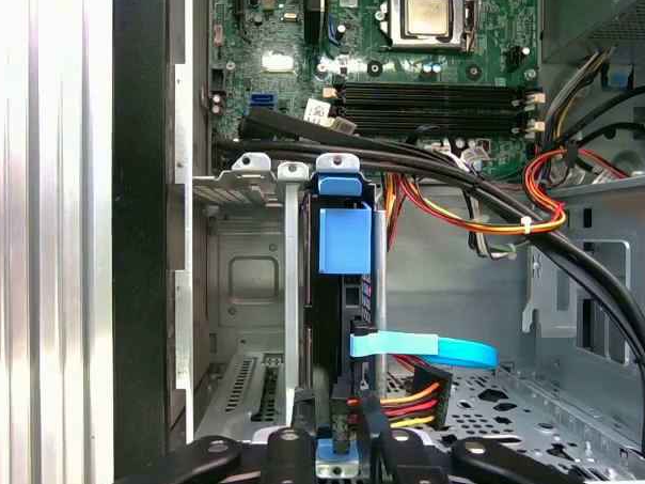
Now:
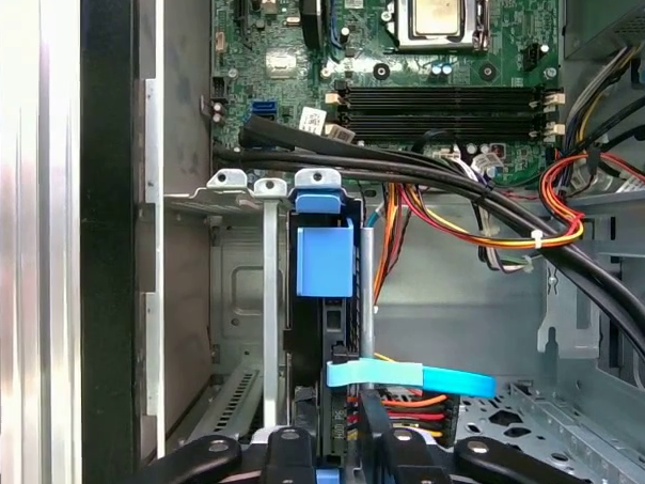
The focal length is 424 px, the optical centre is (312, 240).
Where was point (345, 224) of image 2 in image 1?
[362, 207]
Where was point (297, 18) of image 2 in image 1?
[294, 14]
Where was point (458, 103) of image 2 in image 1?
[447, 100]
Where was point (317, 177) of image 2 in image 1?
[337, 162]
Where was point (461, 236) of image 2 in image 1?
[455, 222]
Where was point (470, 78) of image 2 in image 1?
[457, 77]
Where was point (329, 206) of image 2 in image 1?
[351, 188]
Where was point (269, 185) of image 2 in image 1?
[292, 168]
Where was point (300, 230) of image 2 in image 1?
[323, 211]
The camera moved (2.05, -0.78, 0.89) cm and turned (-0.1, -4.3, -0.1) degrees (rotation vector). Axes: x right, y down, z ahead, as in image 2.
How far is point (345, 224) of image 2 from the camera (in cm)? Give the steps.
In image 1: (362, 207)
Lens distortion: small
Without the rotation = (362, 207) rotated by (0.1, 4.3, 0.1) degrees = (395, 206)
Disparity in x = 395 - 345 = 50 px
Pixels from centre = 395 - 312 = 83 px
Depth = (focal length × move right - pixels from centre × move ahead) / disparity = (424 × 2.05 - 83 × 0.89) / 50 = (869.2 - 73.87) / 50 = 795.33 / 50 = 15.9 cm
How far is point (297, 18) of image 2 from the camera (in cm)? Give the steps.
In image 1: (294, 14)
Lens distortion: small
Without the rotation = (294, 14) rotated by (0.1, 4.3, 0.1) degrees = (326, 13)
Disparity in x = 326 - 297 = 29 px
Pixels from centre = 326 - 312 = 14 px
Depth = (focal length × move right - pixels from centre × move ahead) / disparity = (424 × 2.05 - 14 × 0.89) / 29 = (869.2 - 12.46) / 29 = 856.74 / 29 = 29.5 cm
